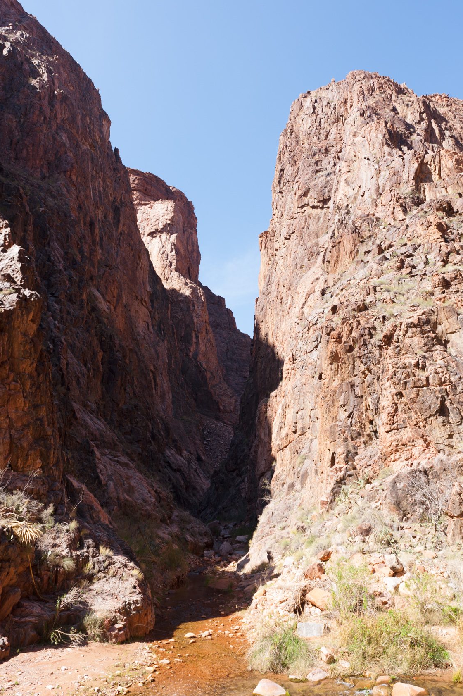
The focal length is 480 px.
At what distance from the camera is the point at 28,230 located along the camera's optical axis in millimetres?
26054

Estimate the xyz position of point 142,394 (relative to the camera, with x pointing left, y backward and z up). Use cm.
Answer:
(683, -3705, -358)

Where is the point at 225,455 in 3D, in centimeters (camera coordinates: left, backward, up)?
(66, -5443, -1199)

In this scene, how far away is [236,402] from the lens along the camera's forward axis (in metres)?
67.2

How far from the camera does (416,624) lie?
32.2 ft

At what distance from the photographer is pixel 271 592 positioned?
14.4 m

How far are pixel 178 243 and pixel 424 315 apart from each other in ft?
184

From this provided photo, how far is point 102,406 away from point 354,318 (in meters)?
17.5

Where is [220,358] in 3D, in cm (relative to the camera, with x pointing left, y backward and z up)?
(182, -7807, -166)

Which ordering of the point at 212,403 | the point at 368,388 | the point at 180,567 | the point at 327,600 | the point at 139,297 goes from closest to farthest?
the point at 327,600 → the point at 368,388 → the point at 180,567 → the point at 139,297 → the point at 212,403

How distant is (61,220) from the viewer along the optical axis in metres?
31.7

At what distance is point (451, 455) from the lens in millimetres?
14858

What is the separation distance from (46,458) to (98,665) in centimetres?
630

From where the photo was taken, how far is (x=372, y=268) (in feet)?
76.4

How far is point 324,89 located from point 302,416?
3676 centimetres

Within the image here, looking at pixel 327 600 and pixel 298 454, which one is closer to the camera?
pixel 327 600

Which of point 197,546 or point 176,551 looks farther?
point 197,546

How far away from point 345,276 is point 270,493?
12707mm

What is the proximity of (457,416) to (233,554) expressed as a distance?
1564 centimetres

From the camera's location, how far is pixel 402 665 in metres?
9.04

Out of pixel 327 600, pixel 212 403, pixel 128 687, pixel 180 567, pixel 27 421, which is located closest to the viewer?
pixel 128 687

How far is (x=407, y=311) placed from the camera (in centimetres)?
1820

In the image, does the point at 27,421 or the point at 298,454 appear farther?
the point at 298,454
